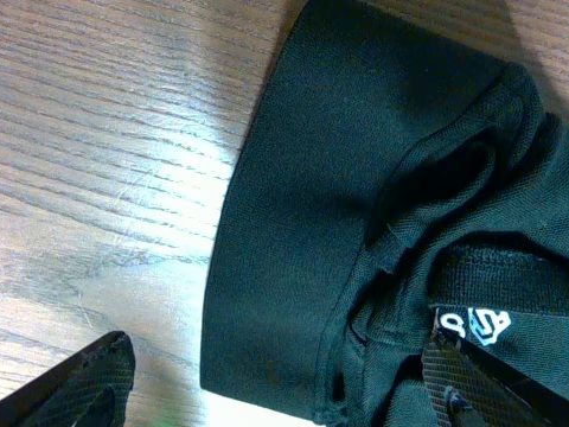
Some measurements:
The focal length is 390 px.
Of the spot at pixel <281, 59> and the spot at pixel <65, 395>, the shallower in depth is the spot at pixel <65, 395>.
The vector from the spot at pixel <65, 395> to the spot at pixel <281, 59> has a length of 12 cm.
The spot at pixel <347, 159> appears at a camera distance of 15 cm.
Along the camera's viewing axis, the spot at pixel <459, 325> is 16 cm out.
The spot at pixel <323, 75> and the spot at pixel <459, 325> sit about 11 cm from each other.
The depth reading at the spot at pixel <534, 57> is 14 cm.
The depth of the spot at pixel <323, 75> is 14 cm.
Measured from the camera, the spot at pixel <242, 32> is 14 cm away.
